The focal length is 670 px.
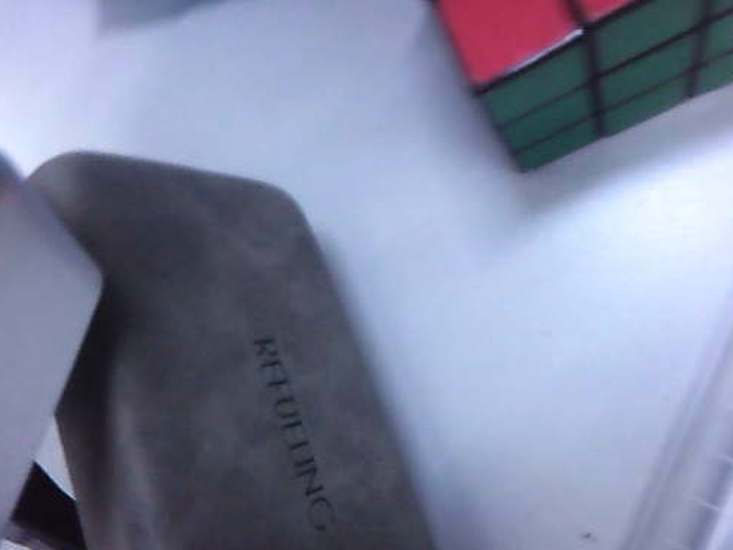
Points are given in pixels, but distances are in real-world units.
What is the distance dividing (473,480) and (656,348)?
0.169 feet

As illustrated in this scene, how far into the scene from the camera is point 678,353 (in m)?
0.14

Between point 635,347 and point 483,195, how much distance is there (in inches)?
1.95

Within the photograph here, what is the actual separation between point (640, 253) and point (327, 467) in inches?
3.29

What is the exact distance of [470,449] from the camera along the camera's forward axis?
16.1 cm

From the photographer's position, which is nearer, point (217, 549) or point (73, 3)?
point (217, 549)

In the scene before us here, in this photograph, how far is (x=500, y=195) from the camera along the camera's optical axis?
0.17m

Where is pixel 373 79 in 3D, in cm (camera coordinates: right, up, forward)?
(0.2, 5.1, 18.0)

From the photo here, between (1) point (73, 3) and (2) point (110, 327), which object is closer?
(2) point (110, 327)

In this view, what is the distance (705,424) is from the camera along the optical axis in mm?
141

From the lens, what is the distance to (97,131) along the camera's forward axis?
21.5cm

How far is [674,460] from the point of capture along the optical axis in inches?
5.63

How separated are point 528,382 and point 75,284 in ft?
0.34

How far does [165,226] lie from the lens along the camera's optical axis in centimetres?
11.7

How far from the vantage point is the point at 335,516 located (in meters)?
0.12

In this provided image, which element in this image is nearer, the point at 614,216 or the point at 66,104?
the point at 614,216

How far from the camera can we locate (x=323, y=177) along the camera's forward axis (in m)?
0.18

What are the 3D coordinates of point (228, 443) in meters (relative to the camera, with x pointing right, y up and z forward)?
(-0.022, -0.027, 0.106)

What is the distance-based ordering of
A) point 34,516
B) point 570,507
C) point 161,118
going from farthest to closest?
point 161,118 > point 570,507 > point 34,516

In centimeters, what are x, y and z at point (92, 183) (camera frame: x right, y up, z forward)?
(-4.5, 1.5, 11.2)

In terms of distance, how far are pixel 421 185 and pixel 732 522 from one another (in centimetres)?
10.1

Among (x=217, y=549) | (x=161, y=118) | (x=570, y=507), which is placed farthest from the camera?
(x=161, y=118)

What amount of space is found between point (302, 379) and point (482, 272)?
0.06 m
